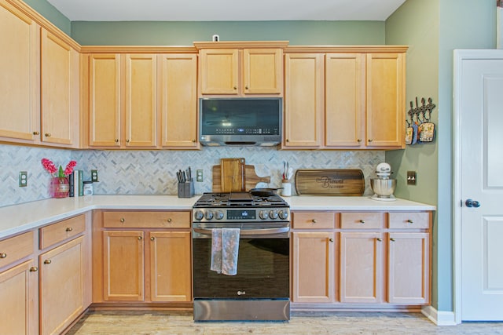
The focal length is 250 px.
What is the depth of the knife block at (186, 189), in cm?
248.0
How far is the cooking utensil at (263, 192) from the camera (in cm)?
252.0
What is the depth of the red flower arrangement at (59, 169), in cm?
243.6
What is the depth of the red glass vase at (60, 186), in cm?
242.6
